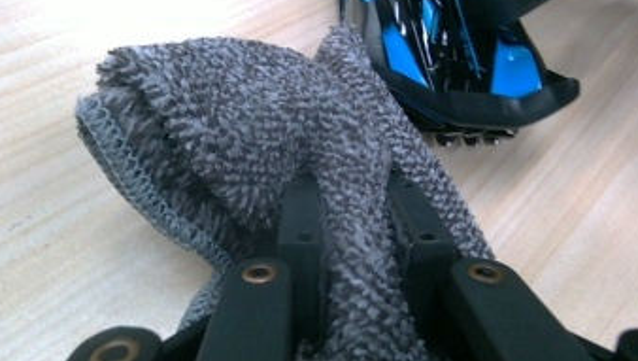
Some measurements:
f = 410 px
By my estimate, the grey terry cloth near x=287, y=127 is 84 millimetres from the camera.
The direct distance between the grey terry cloth near x=287, y=127 and the surface at x=242, y=67 works out to 17 millimetres.
The distance from the camera to the surface at x=248, y=127 is 82 millimetres.
By my estimate, the surface at x=83, y=280 is 111 millimetres from the camera.
Of the surface at x=25, y=25 and the surface at x=121, y=125, the one nearer the lens is the surface at x=121, y=125.
Going straight from the surface at x=25, y=25 to the surface at x=83, y=280 covers 102 millimetres.
The segment joining the surface at x=310, y=256 and the surface at x=121, y=125 has a length of 47 millimetres.
The Euclidean distance from the surface at x=248, y=286 to the surface at x=248, y=127 measures 33 millimetres.
